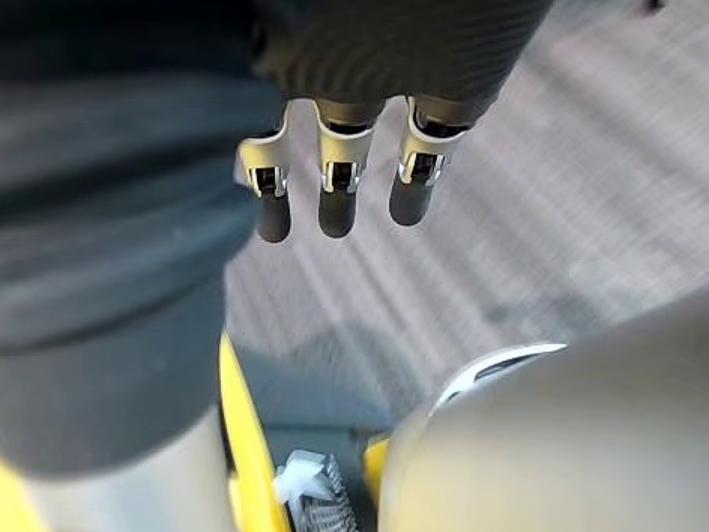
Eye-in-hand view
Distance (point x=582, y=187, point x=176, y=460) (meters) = 0.632
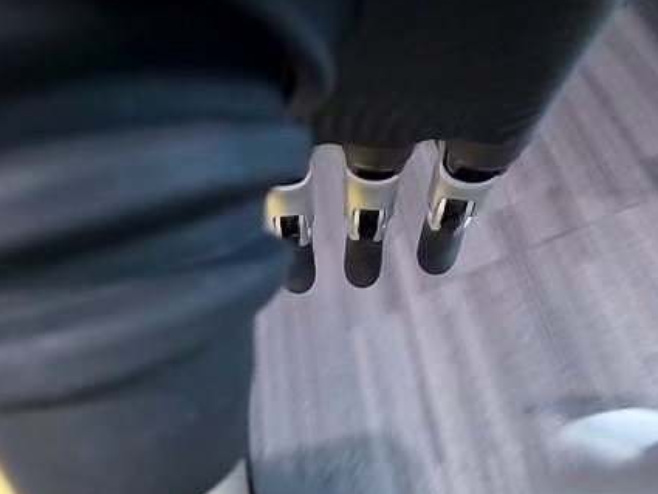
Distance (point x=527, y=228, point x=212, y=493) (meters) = 0.662
